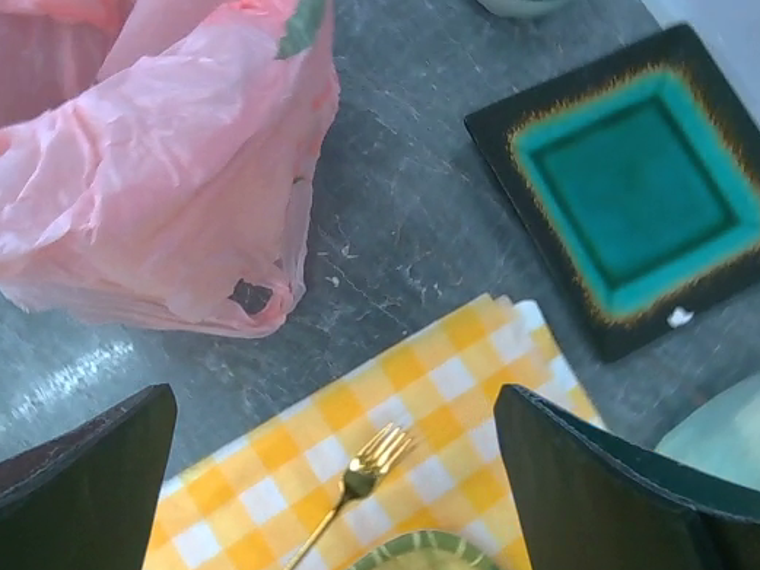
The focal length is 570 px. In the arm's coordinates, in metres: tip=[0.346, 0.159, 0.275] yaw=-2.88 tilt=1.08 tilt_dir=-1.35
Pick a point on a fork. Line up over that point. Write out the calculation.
Fork: at (391, 443)
Spot straight below the gripper: (311, 434)
Error right in the picture ≈ 0.055 m
Error up in the picture ≈ -0.006 m
Picture right, in the arm's axes = (cos(yaw), sin(yaw)) = (cos(-2.88), sin(-2.88)) = (-0.966, -0.259)
Picture up, in the arm's axes = (-sin(yaw), cos(yaw)) = (0.259, -0.966)
Move = error right × picture right + error up × picture up = 0.055 × (-0.966, -0.259) + (-0.006) × (0.259, -0.966) = (-0.055, -0.008) m
Goal = tip + move = (0.346, 0.159) + (-0.055, -0.008) = (0.291, 0.151) m
Distance to move = √((-0.055)² + (-0.008)²) = 0.056 m
Lined up before moving (within 0.02 m)? 0.056 ≥ 0.02, so no
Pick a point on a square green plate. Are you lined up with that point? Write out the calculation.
Square green plate: at (654, 198)
Spot straight below the gripper: (311, 434)
Error right in the picture ≈ 0.260 m
Error up in the picture ≈ 0.175 m
Picture right, in the arm's axes = (cos(yaw), sin(yaw)) = (cos(-2.88), sin(-2.88)) = (-0.966, -0.259)
Picture up, in the arm's axes = (-sin(yaw), cos(yaw)) = (0.259, -0.966)
Move = error right × picture right + error up × picture up = 0.260 × (-0.966, -0.259) + 0.175 × (0.259, -0.966) = (-0.206, -0.236) m
Goal = tip + move = (0.346, 0.159) + (-0.206, -0.236) = (0.140, -0.077) m
Distance to move = √((-0.206)² + (-0.236)²) = 0.313 m
Lined up (within 0.02 m)? 0.313 ≥ 0.02, so no
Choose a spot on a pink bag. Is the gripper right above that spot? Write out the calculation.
Pink bag: at (99, 140)
Spot straight below the gripper: (311, 434)
Error right in the picture ≈ -0.075 m
Error up in the picture ≈ 0.087 m
Picture right, in the arm's axes = (cos(yaw), sin(yaw)) = (cos(-2.88), sin(-2.88)) = (-0.966, -0.259)
Picture up, in the arm's axes = (-sin(yaw), cos(yaw)) = (0.259, -0.966)
Move = error right × picture right + error up × picture up = -0.075 × (-0.966, -0.259) + 0.087 × (0.259, -0.966) = (0.095, -0.065) m
Goal = tip + move = (0.346, 0.159) + (0.095, -0.065) = (0.441, 0.094) m
Distance to move = √(0.095² + (-0.065)²) = 0.115 m
Lined up (within 0.02 m)? 0.115 ≥ 0.02, so no
